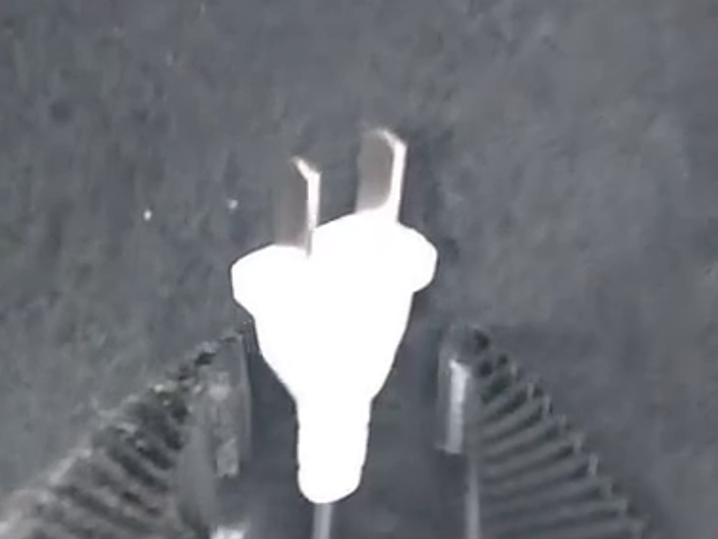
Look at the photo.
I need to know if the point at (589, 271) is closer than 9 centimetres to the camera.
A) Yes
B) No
B)
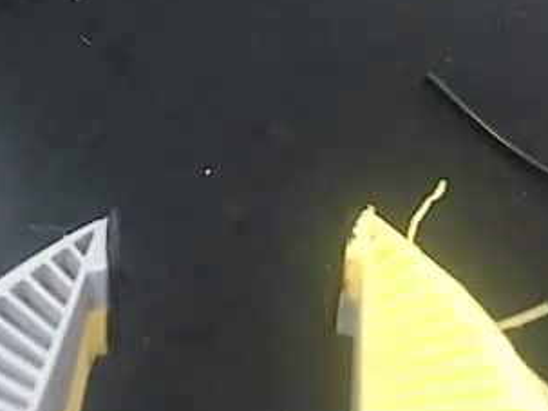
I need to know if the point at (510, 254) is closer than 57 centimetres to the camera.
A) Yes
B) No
A)
